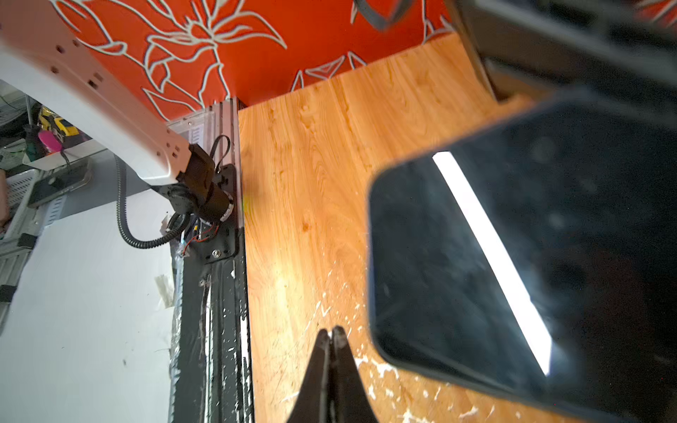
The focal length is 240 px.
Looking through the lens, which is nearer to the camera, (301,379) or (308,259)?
(301,379)

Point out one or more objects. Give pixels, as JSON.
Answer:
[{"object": "phone", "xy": [476, 256]}]

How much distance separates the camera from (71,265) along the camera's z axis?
49.3 centimetres

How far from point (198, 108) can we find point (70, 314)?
0.49 meters

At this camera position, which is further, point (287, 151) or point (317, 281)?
point (287, 151)

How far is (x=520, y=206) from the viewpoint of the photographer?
7.1 centimetres

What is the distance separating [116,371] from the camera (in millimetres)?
382

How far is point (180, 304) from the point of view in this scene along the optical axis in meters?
0.41

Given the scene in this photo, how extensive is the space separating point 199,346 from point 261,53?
57.6 centimetres

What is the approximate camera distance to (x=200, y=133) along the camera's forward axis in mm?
593

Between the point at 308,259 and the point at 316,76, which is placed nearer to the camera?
the point at 308,259

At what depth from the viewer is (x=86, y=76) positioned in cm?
22.7

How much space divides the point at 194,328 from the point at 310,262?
21.2cm

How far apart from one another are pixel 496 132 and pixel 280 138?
0.49 m

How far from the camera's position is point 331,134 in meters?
0.51

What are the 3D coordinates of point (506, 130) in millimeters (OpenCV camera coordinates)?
(58, -23, 78)

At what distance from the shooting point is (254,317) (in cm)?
37.6

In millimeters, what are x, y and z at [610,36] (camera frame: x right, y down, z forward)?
(62, -35, 53)
